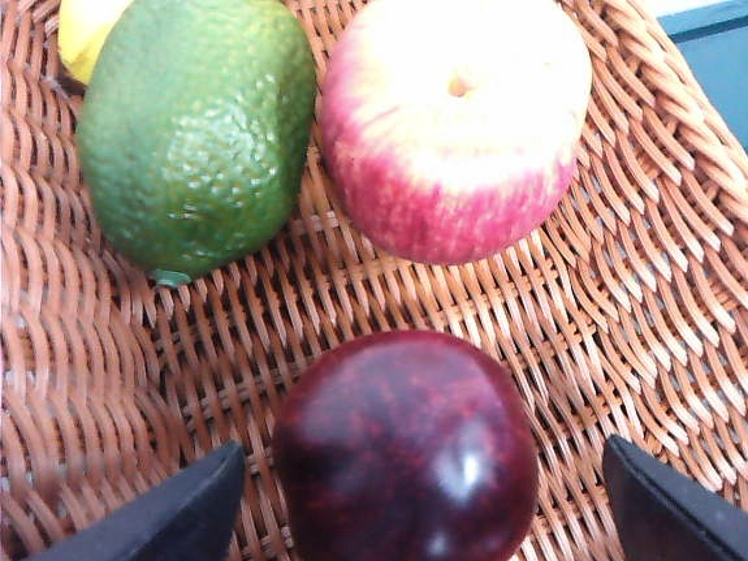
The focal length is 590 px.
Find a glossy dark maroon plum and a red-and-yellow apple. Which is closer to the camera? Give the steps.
Glossy dark maroon plum: pixel (406, 467), depth ≈ 11.0 cm
Red-and-yellow apple: pixel (454, 124), depth ≈ 13.3 cm
Depths: 11.0 < 13.3
Answer: glossy dark maroon plum
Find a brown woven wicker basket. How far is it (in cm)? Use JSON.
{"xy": [677, 324], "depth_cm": 16.7}
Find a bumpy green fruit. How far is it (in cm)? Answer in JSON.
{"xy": [197, 129], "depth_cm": 14.0}
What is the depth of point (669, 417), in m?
0.176
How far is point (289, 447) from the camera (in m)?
0.122
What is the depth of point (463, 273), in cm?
19.2
